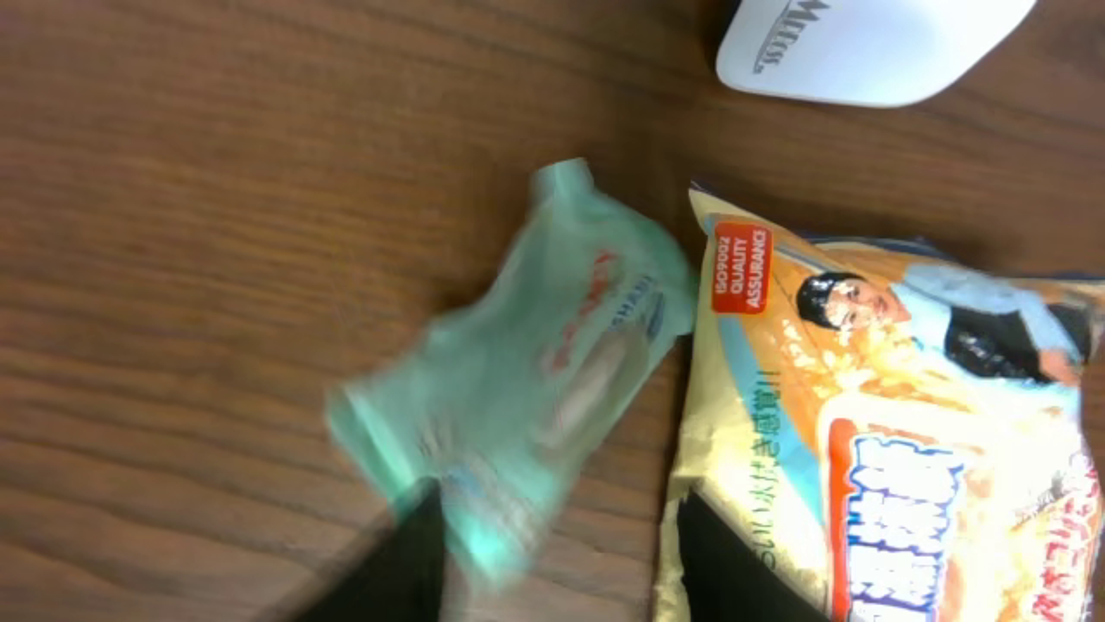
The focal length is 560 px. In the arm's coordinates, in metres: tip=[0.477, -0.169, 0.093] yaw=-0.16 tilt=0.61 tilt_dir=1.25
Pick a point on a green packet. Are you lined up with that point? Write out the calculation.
Green packet: at (489, 415)
Spot straight below the gripper: (520, 451)
Offset right in the picture ~ -0.010 m
Offset up in the picture ~ 0.014 m
Picture right, in the arm's axes = (cos(yaw), sin(yaw)) = (cos(-0.16), sin(-0.16)) = (0.987, -0.159)
Picture up, in the arm's axes = (-sin(yaw), cos(yaw)) = (0.159, 0.987)
Move = offset right * picture right + offset up * picture up = -0.010 * (0.987, -0.159) + 0.014 * (0.159, 0.987) = (-0.008, 0.015) m
Goal = tip + move = (0.477, -0.169) + (-0.008, 0.015) = (0.469, -0.154) m
Distance to move = sqrt((-0.008)**2 + 0.015**2) = 0.017 m
Lined up (within 0.02 m)? 0.017 < 0.02, so yes
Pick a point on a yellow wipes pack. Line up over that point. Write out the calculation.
Yellow wipes pack: at (884, 463)
Spot straight below the gripper: (520, 451)
Offset right in the picture ~ 0.100 m
Offset up in the picture ~ 0.001 m
Picture right, in the arm's axes = (cos(yaw), sin(yaw)) = (cos(-0.16), sin(-0.16)) = (0.987, -0.159)
Picture up, in the arm's axes = (-sin(yaw), cos(yaw)) = (0.159, 0.987)
Move = offset right * picture right + offset up * picture up = 0.100 * (0.987, -0.159) + 0.001 * (0.159, 0.987) = (0.099, -0.015) m
Goal = tip + move = (0.477, -0.169) + (0.099, -0.015) = (0.576, -0.184) m
Distance to move = sqrt(0.099**2 + (-0.015)**2) = 0.100 m
Lined up already (within 0.02 m)? 0.100 >= 0.02, so no
